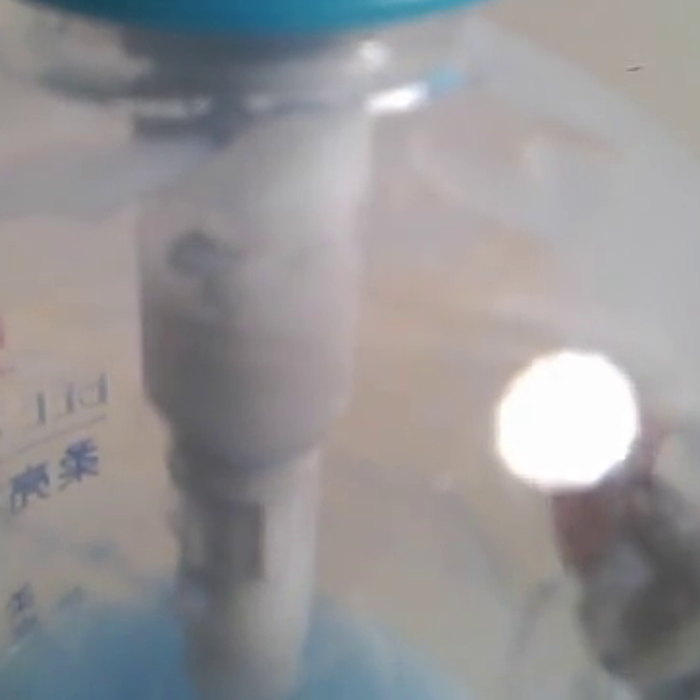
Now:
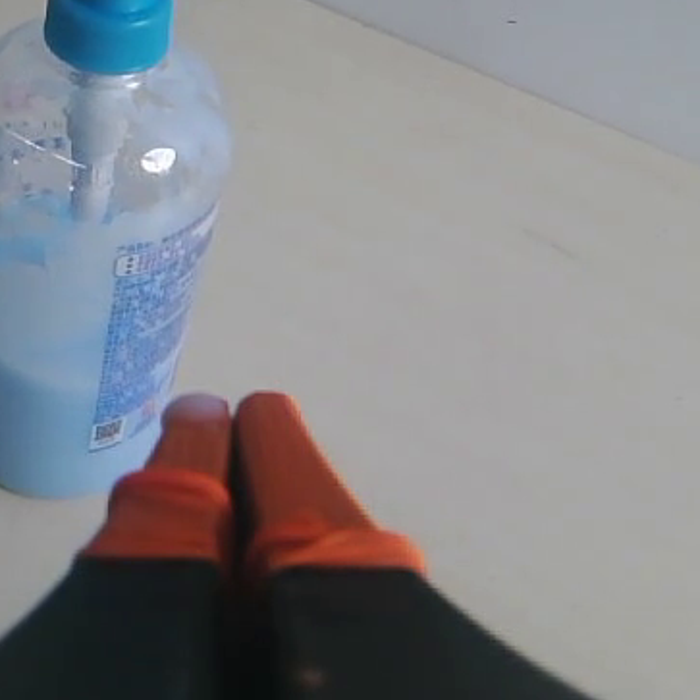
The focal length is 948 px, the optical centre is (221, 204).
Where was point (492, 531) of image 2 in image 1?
out of view
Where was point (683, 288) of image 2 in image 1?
out of view
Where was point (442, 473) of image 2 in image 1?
out of view
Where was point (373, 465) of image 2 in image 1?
out of view
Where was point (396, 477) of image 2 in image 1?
out of view
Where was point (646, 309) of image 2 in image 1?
out of view
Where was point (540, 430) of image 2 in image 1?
out of view
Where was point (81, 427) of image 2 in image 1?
out of view
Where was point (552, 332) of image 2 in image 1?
out of view
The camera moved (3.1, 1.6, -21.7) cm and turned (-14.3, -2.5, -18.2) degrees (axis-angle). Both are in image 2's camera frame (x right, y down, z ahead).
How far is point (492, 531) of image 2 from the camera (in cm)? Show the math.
In image 1: out of view, so can't triangulate
Estimated depth: about 39.9 cm
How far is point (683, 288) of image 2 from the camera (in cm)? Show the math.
In image 1: out of view, so can't triangulate
Estimated depth: about 52.5 cm
